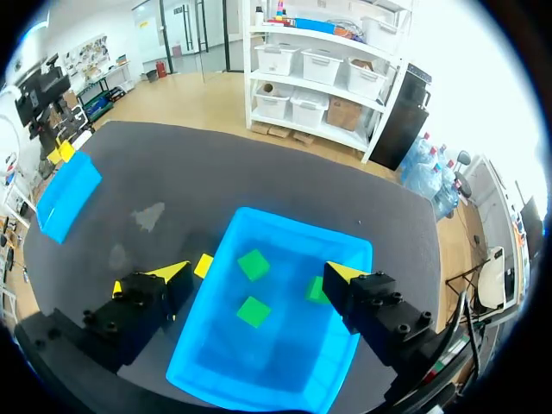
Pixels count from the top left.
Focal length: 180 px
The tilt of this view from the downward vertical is 32°.
